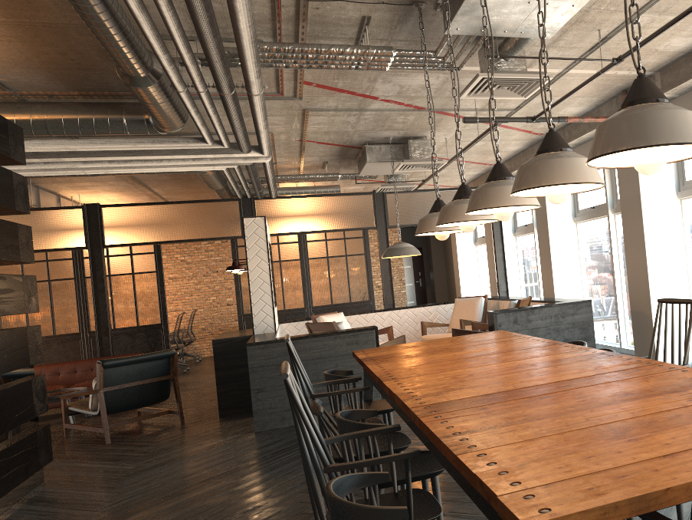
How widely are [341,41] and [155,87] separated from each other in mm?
1301

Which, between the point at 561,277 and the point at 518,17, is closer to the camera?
the point at 518,17

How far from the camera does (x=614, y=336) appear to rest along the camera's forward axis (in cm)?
814

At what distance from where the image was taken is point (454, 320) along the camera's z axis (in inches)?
370

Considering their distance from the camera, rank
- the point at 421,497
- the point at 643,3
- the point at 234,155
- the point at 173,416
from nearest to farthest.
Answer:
1. the point at 421,497
2. the point at 643,3
3. the point at 234,155
4. the point at 173,416

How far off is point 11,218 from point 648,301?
8590 mm

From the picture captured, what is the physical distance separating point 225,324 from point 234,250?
13.2 feet

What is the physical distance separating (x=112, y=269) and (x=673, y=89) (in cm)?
900

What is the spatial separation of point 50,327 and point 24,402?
20.7ft

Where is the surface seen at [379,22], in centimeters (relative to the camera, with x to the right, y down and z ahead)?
(23, -168, 468)

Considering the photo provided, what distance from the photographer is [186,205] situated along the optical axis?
10633mm

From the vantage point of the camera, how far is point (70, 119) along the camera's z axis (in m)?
6.23

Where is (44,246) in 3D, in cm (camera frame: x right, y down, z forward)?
(-391, -18, 1048)

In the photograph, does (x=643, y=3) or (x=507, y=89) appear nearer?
(x=643, y=3)

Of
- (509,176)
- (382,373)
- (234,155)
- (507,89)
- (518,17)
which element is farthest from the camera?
(234,155)

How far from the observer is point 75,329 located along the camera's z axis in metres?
11.5

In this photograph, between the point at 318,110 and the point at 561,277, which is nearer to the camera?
the point at 318,110

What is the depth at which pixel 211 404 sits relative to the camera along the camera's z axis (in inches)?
335

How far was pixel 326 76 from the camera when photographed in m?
5.91

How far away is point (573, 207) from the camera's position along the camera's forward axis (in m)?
9.06

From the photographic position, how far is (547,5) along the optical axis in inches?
147

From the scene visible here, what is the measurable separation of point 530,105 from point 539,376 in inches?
198

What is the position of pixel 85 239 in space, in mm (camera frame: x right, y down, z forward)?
(-3434, -283, 10487)
